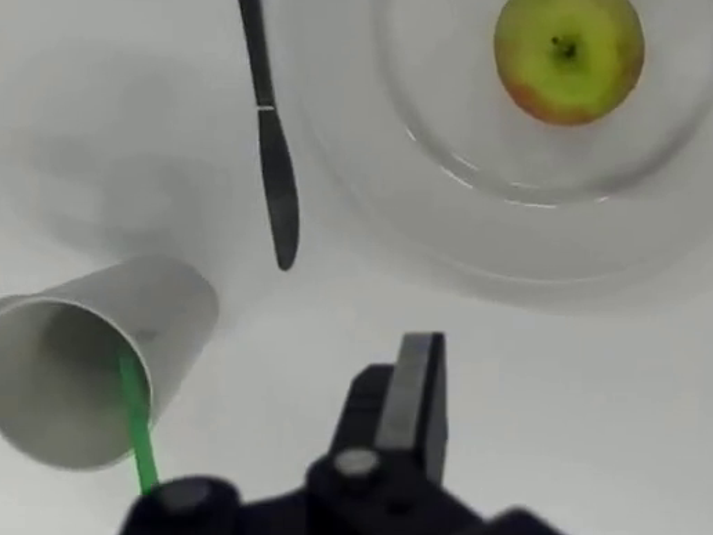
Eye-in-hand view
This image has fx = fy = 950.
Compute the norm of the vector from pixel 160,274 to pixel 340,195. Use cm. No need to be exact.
10 cm.
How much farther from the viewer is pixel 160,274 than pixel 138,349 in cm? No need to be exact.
7 cm.
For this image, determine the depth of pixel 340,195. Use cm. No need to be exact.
51 cm.
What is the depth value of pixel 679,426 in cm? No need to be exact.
51 cm.
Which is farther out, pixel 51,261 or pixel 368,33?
Pixel 51,261.
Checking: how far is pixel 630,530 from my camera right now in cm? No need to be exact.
53 cm.
